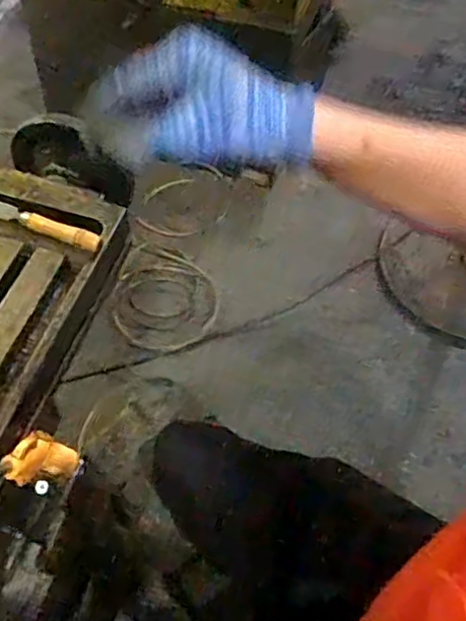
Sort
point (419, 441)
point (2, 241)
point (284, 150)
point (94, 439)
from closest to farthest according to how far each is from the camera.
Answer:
point (284, 150), point (2, 241), point (94, 439), point (419, 441)

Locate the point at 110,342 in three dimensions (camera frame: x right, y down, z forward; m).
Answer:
(-0.296, 0.077, 1.513)

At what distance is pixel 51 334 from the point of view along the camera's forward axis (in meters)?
0.553

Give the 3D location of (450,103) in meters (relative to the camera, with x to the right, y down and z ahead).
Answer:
(0.759, -0.732, 2.325)

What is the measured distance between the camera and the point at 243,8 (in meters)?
1.509

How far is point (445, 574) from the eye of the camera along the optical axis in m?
0.341

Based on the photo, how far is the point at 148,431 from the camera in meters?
1.261

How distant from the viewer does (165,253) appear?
5.334 ft

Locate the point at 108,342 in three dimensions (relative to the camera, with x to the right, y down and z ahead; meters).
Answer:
(-0.301, 0.077, 1.512)

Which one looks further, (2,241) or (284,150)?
(2,241)

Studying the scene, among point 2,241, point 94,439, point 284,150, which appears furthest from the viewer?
point 94,439

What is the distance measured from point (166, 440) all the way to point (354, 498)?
0.212 meters

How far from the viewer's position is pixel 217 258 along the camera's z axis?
1638mm

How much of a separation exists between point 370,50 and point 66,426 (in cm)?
142.4

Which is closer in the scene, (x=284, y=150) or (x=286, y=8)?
(x=284, y=150)

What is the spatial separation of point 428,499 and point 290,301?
1.803 feet

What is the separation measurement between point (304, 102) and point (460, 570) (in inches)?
10.69

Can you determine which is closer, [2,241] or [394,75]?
[2,241]

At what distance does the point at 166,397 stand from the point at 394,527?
841mm

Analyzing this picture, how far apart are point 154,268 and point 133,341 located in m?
0.202

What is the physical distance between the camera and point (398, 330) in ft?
5.270

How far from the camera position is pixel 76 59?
1.813m

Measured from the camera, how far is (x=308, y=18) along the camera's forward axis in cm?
161.3
